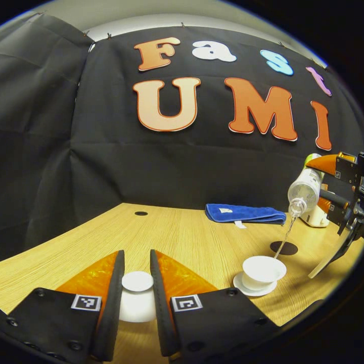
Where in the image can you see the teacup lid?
[136,298]

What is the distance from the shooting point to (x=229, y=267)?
31.3cm

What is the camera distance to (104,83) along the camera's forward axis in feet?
2.145

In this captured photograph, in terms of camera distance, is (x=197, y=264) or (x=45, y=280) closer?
(x=45, y=280)

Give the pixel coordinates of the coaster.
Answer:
(286, 249)

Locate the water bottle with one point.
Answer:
(303, 188)

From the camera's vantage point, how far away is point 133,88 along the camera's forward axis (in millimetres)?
684

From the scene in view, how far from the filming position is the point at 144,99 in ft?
2.274

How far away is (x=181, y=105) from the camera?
68.3cm

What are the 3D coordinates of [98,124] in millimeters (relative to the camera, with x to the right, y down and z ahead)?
(-402, -334, 689)

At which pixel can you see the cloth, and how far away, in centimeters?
[244,213], 65.8 centimeters

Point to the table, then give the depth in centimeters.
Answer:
(175,237), 45.8 centimeters

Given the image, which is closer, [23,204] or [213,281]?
[213,281]

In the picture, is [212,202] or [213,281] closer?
[213,281]

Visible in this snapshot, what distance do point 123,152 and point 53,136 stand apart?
351 mm

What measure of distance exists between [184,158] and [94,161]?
0.433 meters

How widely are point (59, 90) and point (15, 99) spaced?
27.6 centimetres

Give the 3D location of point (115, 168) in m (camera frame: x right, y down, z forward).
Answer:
(-0.326, -0.078, 0.756)

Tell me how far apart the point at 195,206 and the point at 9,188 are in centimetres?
77.9

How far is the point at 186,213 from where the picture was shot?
723 mm

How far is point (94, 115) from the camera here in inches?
26.49

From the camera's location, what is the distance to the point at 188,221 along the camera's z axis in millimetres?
614
